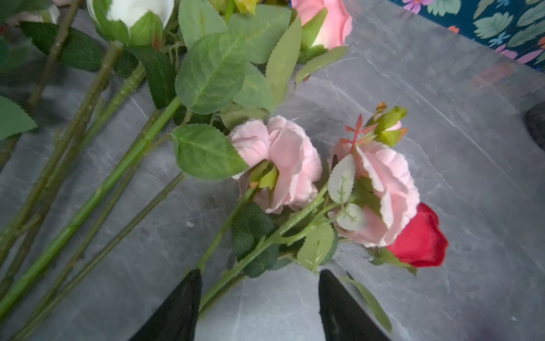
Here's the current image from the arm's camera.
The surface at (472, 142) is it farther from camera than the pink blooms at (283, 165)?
Yes

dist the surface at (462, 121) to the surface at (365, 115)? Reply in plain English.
The distance of the surface at (462, 121) from the surface at (365, 115) is about 19.7 centimetres.

